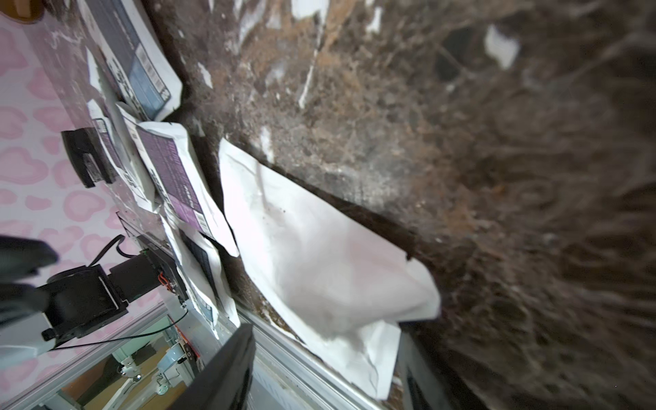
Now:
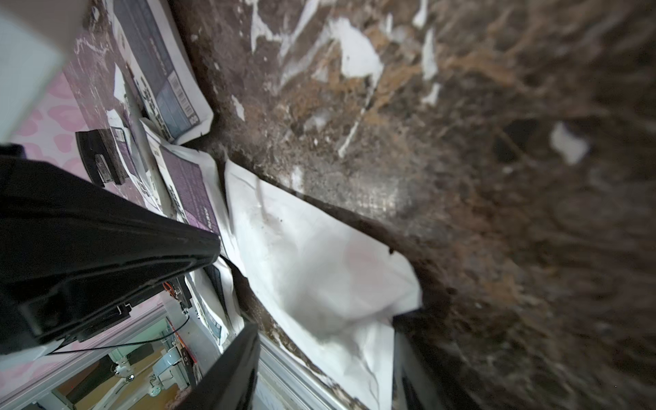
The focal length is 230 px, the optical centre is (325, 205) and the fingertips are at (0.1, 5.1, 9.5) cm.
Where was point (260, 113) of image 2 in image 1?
[225, 76]
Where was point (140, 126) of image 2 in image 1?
[117, 110]
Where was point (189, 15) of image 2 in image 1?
out of view
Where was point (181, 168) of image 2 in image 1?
[158, 146]
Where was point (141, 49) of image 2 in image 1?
[107, 25]
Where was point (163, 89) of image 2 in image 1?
[133, 66]
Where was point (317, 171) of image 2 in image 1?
[282, 127]
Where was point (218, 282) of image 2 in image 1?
[206, 264]
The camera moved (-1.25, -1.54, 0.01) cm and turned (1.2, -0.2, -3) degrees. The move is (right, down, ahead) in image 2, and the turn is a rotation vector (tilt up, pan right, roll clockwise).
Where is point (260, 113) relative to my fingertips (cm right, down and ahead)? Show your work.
In image 1: (225, 76)
Lens distortion: small, but non-square pixels can throw off triangulation
Depth ≈ 10.7 cm
Right of the camera ≈ -3.0 cm
Down from the camera ≈ -4.0 cm
Offset = (right, down, depth) - fingertips = (-3.0, -4.0, 10.7) - (0.1, 5.1, 9.5) = (-3.1, -9.1, 1.2) cm
Is that point where the fingertips would close? no
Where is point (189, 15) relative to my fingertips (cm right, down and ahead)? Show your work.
In image 1: out of view, so can't triangulate
Depth ≈ 11.7 cm
Right of the camera ≈ -6.9 cm
Down from the camera ≈ -9.1 cm
Offset = (right, down, depth) - fingertips = (-6.9, -9.1, 11.7) - (0.1, 5.1, 9.5) = (-7.0, -14.2, 2.2) cm
Is that point where the fingertips would close? no
